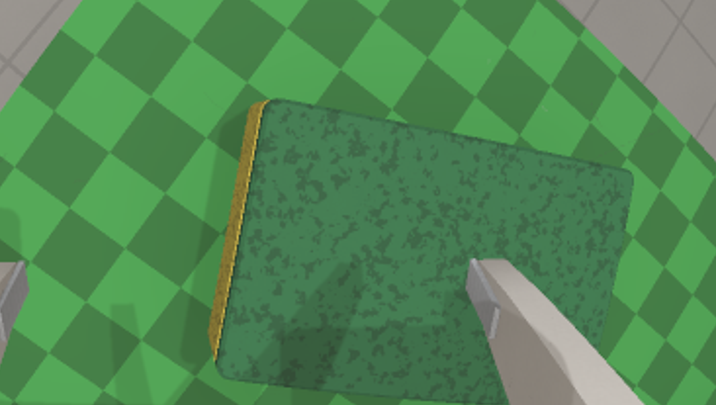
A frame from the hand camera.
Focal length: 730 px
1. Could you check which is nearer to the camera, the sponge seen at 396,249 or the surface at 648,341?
the sponge seen at 396,249
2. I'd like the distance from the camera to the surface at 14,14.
around 7.2 in
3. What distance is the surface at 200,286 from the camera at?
around 8.0 in
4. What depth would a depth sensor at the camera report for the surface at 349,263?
around 7.0 in
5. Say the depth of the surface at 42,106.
around 7.3 in
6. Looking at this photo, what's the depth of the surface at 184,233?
around 7.9 in
